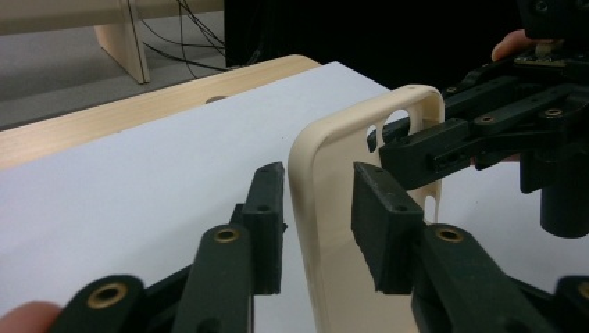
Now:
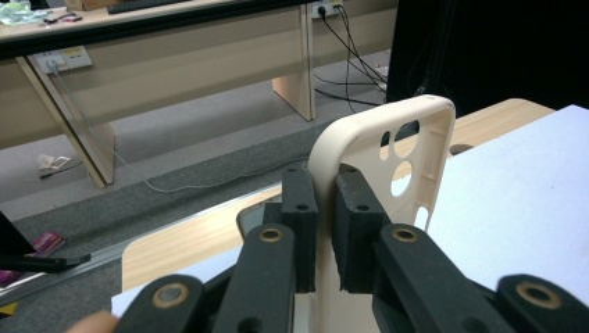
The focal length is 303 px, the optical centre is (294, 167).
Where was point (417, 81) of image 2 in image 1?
[253, 45]
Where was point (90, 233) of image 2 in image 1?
out of view
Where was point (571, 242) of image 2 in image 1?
hidden
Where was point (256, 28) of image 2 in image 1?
out of view
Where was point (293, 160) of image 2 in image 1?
hidden
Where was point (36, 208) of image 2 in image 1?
out of view
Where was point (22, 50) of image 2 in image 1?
out of view
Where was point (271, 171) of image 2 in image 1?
hidden
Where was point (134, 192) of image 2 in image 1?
out of view
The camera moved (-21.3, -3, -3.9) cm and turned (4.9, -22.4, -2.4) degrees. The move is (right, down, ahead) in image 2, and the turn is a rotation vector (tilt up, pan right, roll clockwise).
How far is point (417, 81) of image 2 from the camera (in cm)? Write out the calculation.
In image 1: (253, 45)
Lens distortion: small
Corrected for the turn = (253, 45) rotated by (-4.9, 22.4, 2.4) degrees = (378, 72)
Shift in x = 378 - 417 = -39 px
Pixels from centre = 378 - 294 = 84 px
Depth = (focal length × move right - pixels from centre × move ahead) / shift = (303 × (-21.3) - 84 × (-3.9)) / (-39) = (-6453.9 - (-327.6)) / (-39) = -6126.3 / (-39) = 157.1 cm
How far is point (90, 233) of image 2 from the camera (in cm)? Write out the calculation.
In image 1: out of view, so can't triangulate
Estimated depth ≈ 133.1 cm
